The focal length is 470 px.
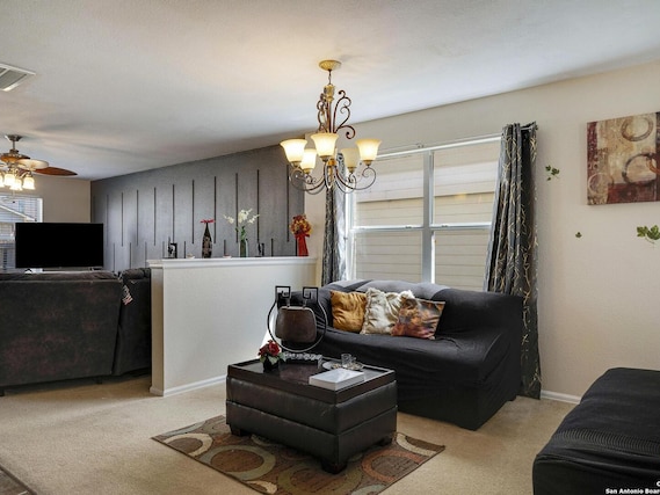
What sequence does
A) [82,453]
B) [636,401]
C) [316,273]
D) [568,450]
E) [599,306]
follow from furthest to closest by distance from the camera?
[316,273], [599,306], [82,453], [636,401], [568,450]

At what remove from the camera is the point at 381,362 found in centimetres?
350

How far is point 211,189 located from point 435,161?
3.51 meters

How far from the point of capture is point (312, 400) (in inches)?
99.2

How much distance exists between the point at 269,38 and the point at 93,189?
718 centimetres

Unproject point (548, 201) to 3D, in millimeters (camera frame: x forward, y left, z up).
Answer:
(3881, -1811, 386)

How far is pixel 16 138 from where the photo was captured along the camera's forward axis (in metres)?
5.56

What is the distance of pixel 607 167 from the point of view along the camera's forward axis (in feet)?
11.7

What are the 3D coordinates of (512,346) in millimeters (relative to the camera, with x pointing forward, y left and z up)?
(3623, -1411, -763)

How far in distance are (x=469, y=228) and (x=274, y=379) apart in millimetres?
2501

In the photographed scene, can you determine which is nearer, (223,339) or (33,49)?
(33,49)

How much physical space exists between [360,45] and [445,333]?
228cm

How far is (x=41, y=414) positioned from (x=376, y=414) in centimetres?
250

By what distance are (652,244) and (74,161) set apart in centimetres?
725

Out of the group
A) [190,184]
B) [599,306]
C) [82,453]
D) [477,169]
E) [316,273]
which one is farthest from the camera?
[190,184]

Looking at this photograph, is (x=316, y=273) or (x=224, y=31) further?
(x=316, y=273)

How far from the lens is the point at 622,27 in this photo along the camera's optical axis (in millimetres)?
2828

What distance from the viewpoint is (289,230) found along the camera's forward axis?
5.72 m

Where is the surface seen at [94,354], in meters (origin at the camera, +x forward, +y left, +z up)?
(4.12, 2.06, -0.93)

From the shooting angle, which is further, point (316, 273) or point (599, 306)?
point (316, 273)

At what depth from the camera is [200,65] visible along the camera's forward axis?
344 cm

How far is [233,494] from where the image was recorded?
2.28m

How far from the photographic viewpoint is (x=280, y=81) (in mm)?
3781
